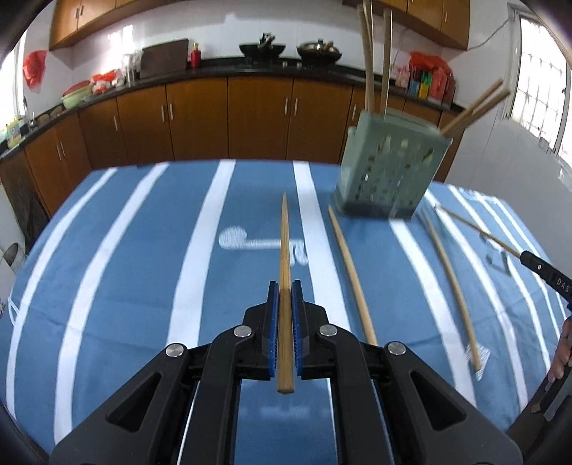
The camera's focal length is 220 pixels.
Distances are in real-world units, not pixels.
the spot at pixel column 188, row 58 → the spot at pixel column 261, row 48 length: 68.9 cm
the spot at pixel column 364, row 176 ↔ the spot at pixel column 274, row 132 distance: 118.6 cm
farther object (the spot at pixel column 390, row 254 | the spot at pixel column 187, row 126): the spot at pixel column 187, row 126
the spot at pixel column 364, row 176 range from camera: 26.0 cm
direct distance the spot at pixel column 390, row 254–the spot at pixel column 187, row 126: 135.7 cm
